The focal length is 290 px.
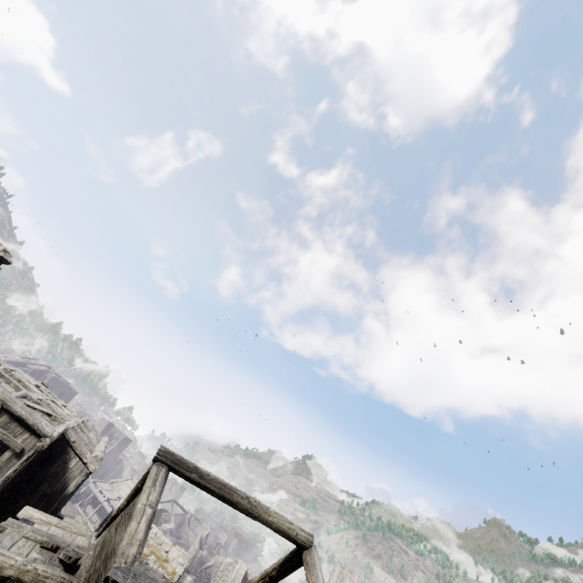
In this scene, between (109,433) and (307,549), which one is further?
(109,433)

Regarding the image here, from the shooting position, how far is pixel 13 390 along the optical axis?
12977 mm

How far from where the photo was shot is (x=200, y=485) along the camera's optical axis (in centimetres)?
785

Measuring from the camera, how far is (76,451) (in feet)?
44.4

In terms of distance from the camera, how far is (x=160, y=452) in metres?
7.79

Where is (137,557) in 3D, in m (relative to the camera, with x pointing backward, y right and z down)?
(-5.19, -2.75, 4.73)

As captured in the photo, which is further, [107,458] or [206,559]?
[107,458]

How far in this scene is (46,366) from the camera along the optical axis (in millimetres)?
52375

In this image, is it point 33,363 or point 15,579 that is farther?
point 33,363

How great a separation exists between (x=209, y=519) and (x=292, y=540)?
255 ft

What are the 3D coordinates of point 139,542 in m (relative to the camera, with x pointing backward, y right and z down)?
(-5.43, -2.83, 4.68)

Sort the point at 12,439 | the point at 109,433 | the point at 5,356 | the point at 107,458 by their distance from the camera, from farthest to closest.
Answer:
the point at 109,433, the point at 107,458, the point at 5,356, the point at 12,439

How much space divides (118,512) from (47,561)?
169 centimetres

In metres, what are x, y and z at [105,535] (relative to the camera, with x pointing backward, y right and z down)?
(-8.33, -5.32, 6.96)

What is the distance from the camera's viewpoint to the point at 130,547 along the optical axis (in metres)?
5.25

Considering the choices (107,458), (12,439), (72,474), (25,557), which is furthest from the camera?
(107,458)

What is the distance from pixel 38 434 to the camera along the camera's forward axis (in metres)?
11.4

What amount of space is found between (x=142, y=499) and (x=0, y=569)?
9.17ft

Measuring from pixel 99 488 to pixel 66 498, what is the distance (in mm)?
36147

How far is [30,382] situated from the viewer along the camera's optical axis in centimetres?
1675

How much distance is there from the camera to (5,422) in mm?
11125

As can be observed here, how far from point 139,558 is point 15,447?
9760 mm

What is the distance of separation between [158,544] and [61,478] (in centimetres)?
995
